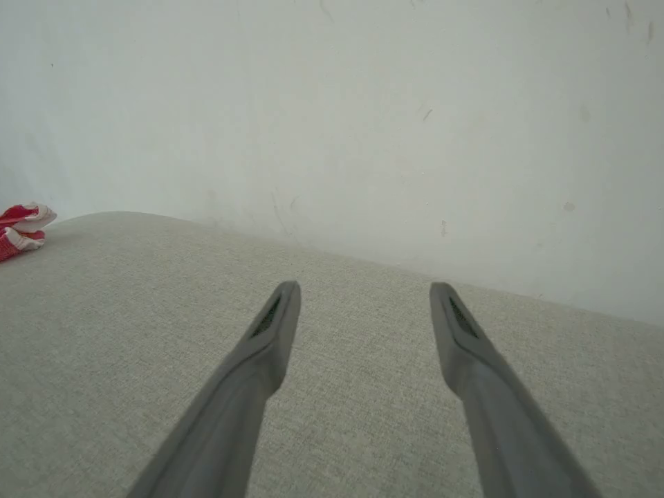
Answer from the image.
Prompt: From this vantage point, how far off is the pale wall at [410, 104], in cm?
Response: 36.3

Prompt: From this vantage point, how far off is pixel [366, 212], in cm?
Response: 45.4

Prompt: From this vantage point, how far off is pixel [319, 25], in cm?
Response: 38.3

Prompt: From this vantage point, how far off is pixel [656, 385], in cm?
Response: 15.6

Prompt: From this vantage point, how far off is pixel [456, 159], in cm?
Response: 35.9

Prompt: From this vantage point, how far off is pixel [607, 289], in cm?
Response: 32.0

